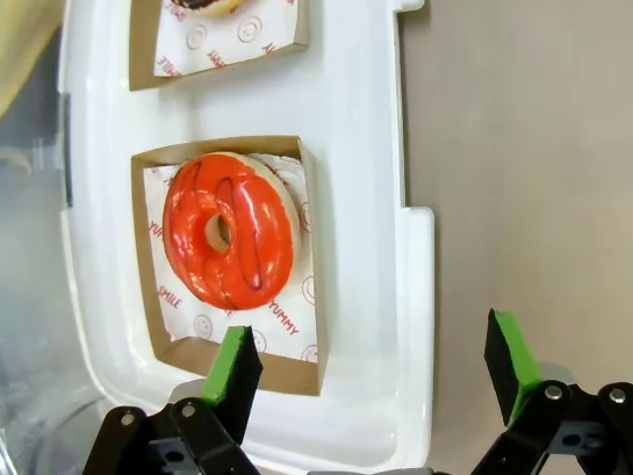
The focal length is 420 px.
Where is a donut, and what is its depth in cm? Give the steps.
Position in the image: (230, 220)
Edge pixels: (231, 153), (231, 309)
Size in the image = 309 - 153 = 156 px
Actual size ≈ 8.8 cm
Depth = focal length * actual size / size in the image = 420 * 8.8 / 156 = 23.7 cm
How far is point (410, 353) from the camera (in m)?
0.20
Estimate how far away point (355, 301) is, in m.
0.24
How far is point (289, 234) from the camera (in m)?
0.22
